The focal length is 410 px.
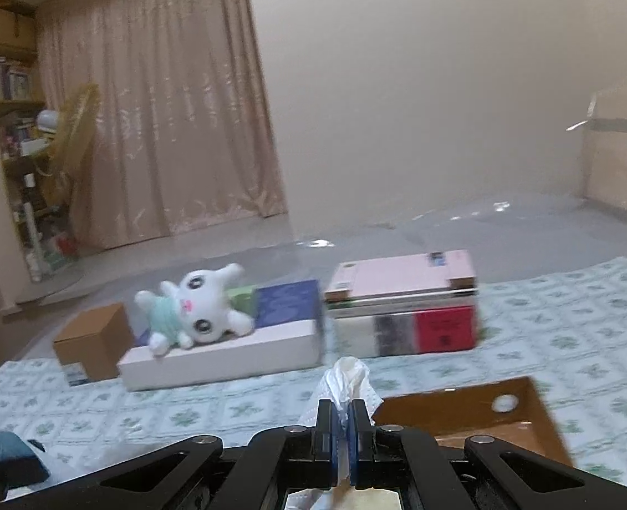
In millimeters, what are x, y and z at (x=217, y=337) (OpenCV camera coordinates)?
(-158, 131, 653)

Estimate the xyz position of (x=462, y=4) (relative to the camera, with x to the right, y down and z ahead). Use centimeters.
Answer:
(52.3, -95.0, 126.4)

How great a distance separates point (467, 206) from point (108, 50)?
2078mm

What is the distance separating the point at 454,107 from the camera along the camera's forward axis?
137.3 cm

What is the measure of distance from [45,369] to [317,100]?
1.166m

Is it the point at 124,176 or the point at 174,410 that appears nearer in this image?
the point at 174,410

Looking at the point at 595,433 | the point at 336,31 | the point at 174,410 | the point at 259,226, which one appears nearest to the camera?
the point at 595,433

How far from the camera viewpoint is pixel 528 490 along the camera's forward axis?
2.29 inches

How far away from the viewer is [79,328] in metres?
0.739

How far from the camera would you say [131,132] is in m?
2.112

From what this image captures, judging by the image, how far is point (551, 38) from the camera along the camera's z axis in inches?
49.94

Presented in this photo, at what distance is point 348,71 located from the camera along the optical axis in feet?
4.424

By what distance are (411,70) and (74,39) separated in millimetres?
1973

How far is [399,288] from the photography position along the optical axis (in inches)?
24.38

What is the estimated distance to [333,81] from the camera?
4.462ft

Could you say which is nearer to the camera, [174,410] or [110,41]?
[174,410]

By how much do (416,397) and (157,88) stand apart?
7.182ft
